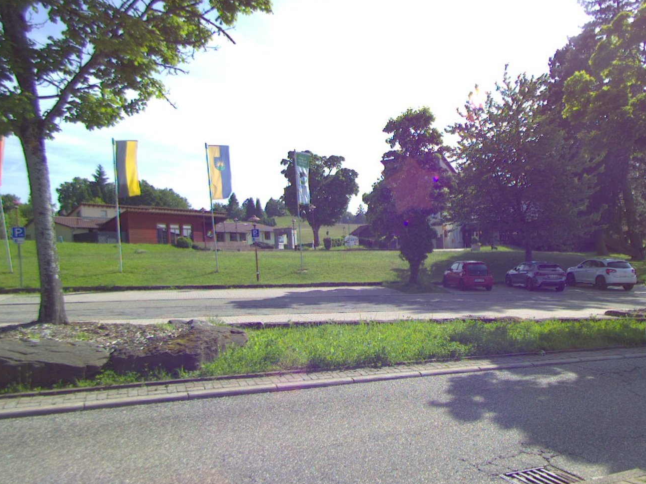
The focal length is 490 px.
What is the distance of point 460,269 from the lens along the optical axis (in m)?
24.3

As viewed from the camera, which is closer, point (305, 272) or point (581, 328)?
point (581, 328)

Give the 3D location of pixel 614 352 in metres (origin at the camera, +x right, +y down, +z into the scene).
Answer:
(4.97, 1.81, 7.87)

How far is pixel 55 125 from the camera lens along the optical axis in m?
7.96

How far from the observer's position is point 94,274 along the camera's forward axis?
26711 millimetres

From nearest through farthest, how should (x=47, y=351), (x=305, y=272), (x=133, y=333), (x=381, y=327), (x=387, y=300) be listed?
(x=47, y=351), (x=133, y=333), (x=381, y=327), (x=387, y=300), (x=305, y=272)

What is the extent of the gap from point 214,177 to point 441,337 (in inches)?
915

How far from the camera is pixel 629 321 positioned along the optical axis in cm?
1019

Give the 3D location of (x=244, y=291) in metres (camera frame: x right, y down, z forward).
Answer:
(-3.48, 2.13, 22.45)

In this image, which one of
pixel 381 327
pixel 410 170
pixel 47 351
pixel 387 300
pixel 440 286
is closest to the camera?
pixel 47 351

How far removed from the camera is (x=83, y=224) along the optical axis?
67.8 metres

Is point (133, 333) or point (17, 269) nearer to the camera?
point (133, 333)

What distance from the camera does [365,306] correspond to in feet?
53.5

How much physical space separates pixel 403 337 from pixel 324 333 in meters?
1.34

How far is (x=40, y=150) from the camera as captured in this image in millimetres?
7333

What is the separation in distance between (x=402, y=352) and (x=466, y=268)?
17533 millimetres

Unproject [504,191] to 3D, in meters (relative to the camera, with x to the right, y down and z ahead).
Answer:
(12.01, -3.23, 31.63)

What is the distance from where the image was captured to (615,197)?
37.4m

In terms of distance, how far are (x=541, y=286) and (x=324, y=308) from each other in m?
14.3

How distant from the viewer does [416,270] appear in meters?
30.2

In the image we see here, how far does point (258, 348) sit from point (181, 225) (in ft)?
233

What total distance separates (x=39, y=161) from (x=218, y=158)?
876 inches
